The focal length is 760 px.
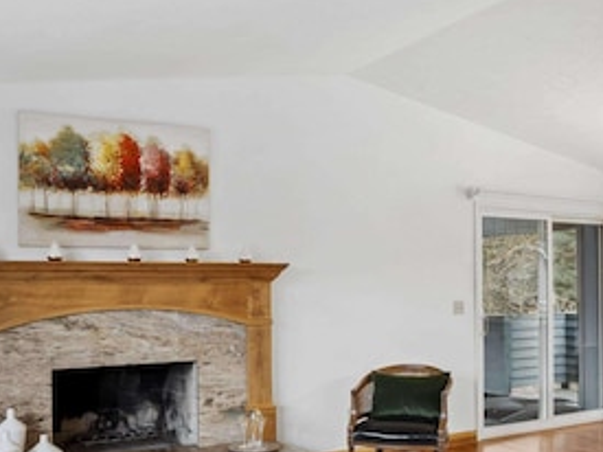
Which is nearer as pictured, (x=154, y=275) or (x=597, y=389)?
(x=154, y=275)

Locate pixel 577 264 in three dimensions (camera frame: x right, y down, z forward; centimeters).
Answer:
(256, 36, 691)

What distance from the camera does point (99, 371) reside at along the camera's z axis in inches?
192

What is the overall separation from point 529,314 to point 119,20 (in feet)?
14.4

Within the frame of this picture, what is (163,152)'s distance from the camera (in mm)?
4935

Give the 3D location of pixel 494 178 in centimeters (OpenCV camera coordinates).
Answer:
(159, -37, 623)

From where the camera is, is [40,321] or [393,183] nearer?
[40,321]

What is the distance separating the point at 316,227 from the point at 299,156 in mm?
502

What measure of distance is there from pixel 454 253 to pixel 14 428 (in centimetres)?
348

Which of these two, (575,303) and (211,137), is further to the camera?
(575,303)

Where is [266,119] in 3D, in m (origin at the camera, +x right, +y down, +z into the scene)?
(-0.23, -0.71, 5.30)

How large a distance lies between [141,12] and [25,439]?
2429 mm

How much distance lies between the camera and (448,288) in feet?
19.4

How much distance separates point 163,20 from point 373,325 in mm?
2796

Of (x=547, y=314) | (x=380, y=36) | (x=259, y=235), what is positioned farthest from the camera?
(x=547, y=314)

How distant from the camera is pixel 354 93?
5644 millimetres

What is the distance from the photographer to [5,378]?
435 centimetres

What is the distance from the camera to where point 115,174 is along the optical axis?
4804 mm

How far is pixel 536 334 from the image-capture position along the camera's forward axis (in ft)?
21.4

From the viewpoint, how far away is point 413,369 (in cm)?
525

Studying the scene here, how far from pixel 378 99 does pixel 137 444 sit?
300cm

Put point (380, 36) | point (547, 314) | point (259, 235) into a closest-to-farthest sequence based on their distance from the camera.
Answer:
point (380, 36) < point (259, 235) < point (547, 314)

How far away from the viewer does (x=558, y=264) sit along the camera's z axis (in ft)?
22.0
